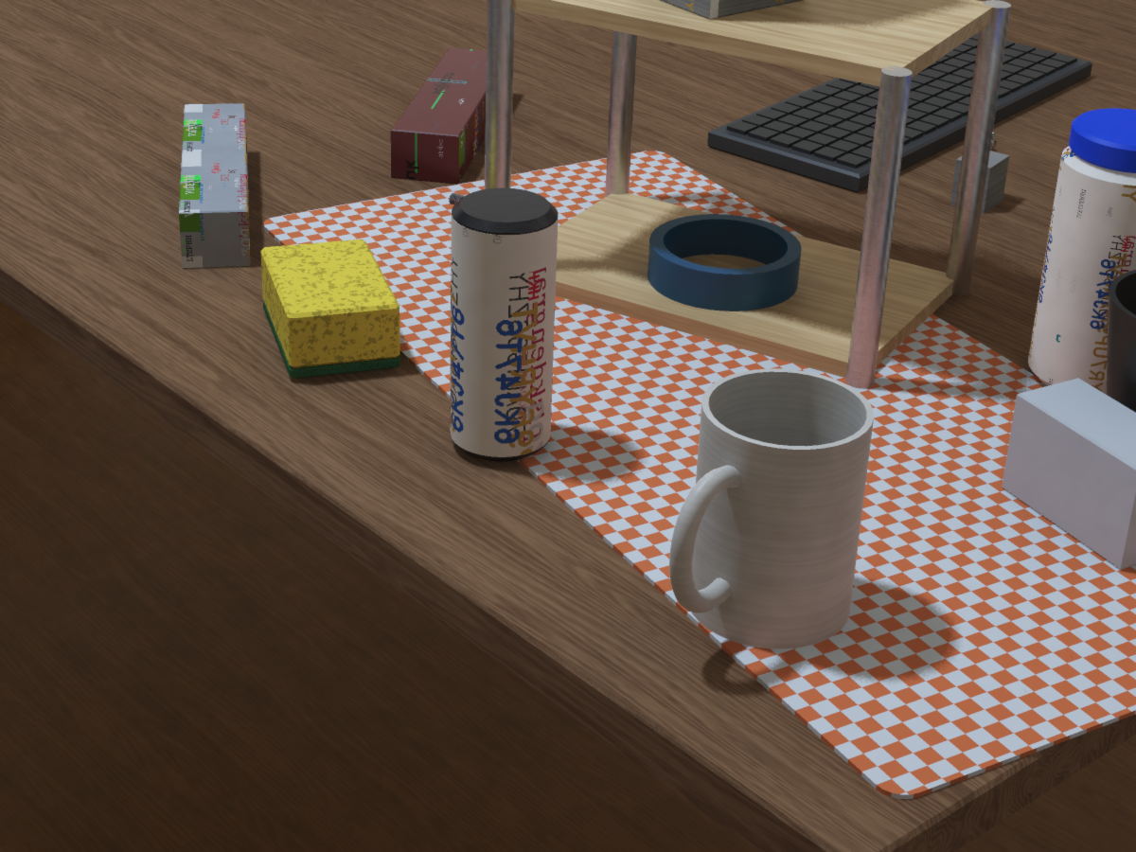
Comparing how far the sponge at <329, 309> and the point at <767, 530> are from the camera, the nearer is the point at <767, 530>.
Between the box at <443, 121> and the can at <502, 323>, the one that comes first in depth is the can.
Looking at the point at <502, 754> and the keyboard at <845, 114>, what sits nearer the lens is the keyboard at <845, 114>.
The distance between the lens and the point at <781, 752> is eighty-two centimetres.
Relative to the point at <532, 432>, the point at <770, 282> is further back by fifteen centimetres.
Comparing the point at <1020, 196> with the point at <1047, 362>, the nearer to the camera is the point at <1047, 362>.
